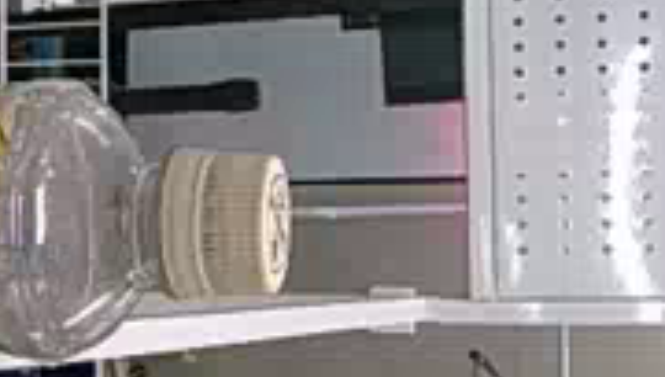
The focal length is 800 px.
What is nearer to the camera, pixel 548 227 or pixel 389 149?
pixel 548 227

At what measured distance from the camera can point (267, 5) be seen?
147.2 cm

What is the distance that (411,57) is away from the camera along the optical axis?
5.017 feet

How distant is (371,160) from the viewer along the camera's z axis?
2193mm

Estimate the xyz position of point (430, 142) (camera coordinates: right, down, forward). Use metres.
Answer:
(0.251, -0.121, 2.165)

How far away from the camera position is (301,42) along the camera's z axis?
7.133 ft

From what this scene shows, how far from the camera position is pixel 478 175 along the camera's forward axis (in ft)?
1.700

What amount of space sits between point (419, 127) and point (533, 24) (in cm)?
164.6

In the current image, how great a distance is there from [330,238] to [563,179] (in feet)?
5.531

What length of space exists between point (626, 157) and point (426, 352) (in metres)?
1.685

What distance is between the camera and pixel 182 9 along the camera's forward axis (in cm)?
149.2

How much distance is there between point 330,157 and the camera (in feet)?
7.246

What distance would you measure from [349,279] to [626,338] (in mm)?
718

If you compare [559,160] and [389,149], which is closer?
[559,160]

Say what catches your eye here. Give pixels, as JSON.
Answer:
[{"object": "clear bottle", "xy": [68, 216]}]

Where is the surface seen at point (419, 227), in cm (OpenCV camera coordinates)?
(22.2, 10.4, 215.6)

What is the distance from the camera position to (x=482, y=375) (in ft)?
6.892
